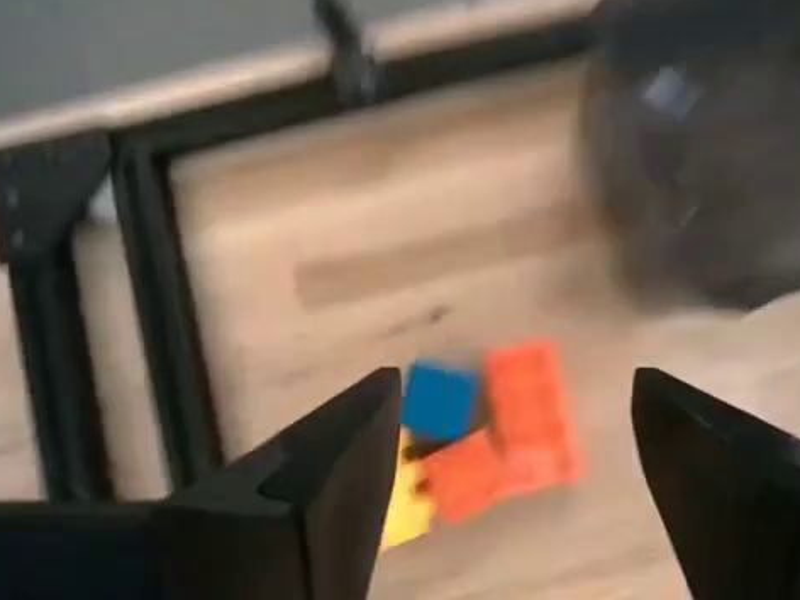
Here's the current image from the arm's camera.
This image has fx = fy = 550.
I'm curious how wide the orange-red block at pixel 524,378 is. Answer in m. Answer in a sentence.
Side to side, the width of the orange-red block at pixel 524,378 is about 0.03 m.
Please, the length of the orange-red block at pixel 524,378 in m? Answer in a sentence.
The object referred to as the orange-red block at pixel 524,378 is roughly 0.06 m long.
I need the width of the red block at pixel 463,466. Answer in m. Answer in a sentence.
The physical width of the red block at pixel 463,466 comes out to 0.03 m.
